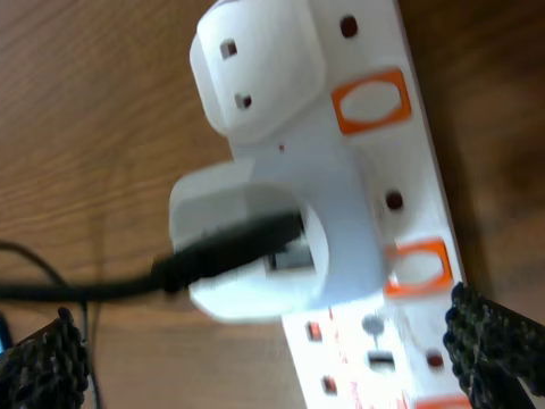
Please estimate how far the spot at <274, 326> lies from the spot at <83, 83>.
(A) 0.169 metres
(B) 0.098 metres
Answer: (A) 0.169 metres
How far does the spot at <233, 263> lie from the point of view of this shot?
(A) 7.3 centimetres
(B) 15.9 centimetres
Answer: (A) 7.3 centimetres
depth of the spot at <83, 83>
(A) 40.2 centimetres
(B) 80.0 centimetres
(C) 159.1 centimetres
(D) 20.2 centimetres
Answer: (D) 20.2 centimetres
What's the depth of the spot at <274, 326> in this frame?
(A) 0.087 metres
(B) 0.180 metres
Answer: (B) 0.180 metres
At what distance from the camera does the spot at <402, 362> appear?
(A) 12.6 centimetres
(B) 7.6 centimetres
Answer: (A) 12.6 centimetres
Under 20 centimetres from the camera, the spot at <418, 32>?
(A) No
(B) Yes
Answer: (B) Yes
